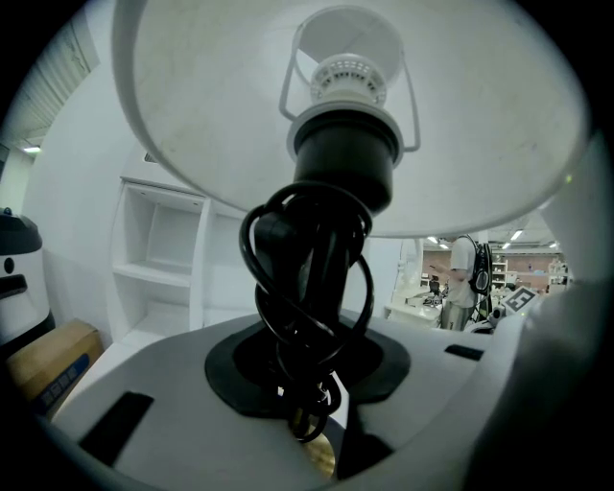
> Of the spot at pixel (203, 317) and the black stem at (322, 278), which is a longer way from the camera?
The spot at pixel (203, 317).
